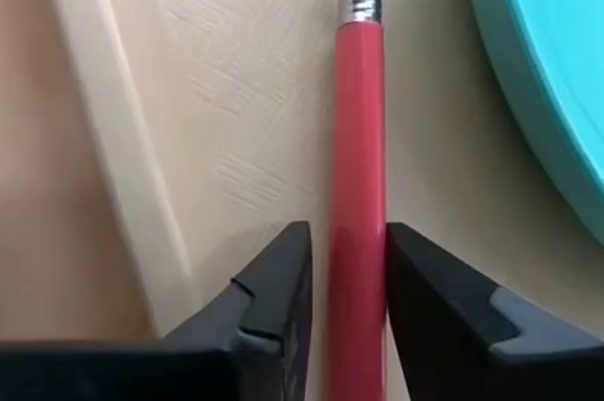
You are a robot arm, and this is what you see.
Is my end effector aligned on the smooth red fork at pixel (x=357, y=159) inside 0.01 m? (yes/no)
No.

